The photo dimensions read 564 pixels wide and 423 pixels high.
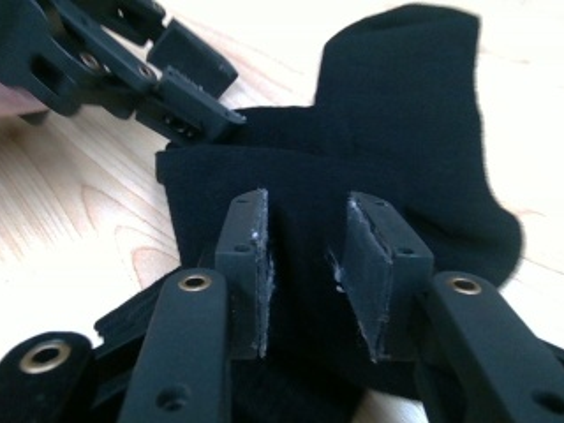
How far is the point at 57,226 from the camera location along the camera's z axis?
163 millimetres

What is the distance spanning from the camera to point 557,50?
0.733 feet

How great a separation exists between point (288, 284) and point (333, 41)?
0.529 feet

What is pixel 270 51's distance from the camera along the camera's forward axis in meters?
0.228

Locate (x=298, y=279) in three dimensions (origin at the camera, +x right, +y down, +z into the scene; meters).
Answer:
(0.006, 0.023, 0.129)

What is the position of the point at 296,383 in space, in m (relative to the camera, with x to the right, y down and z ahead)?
(0.004, 0.048, 0.108)

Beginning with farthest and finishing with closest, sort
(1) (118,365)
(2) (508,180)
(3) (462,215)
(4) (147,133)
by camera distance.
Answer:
(4) (147,133) → (2) (508,180) → (3) (462,215) → (1) (118,365)

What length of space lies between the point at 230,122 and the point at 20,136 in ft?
0.397

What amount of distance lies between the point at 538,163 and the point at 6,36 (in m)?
0.210

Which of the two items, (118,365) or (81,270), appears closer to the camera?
(118,365)

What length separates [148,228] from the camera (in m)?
0.162

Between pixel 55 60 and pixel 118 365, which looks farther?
pixel 55 60

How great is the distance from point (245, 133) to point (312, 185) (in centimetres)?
4.6

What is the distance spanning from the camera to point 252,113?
0.187 metres

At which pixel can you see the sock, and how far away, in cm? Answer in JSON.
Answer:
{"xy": [406, 113], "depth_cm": 18.8}

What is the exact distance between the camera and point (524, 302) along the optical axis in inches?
5.51

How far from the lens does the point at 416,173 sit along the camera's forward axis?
6.68 inches

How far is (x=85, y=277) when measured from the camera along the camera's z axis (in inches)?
5.88
